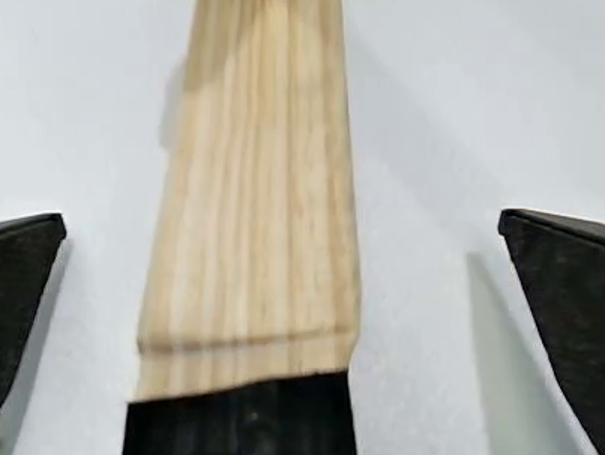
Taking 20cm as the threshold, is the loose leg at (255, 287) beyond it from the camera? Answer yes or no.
No
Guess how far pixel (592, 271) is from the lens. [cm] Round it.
7
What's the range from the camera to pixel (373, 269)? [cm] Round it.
11
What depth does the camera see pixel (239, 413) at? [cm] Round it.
7
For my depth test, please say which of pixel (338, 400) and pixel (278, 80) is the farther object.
pixel (278, 80)
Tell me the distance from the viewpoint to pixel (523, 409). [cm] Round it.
9
